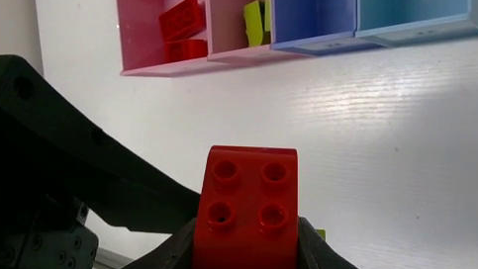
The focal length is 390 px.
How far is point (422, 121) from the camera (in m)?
0.33
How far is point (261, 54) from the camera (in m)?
0.35
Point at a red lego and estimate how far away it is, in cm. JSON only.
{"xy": [246, 229], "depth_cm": 11.8}
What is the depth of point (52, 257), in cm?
16.1
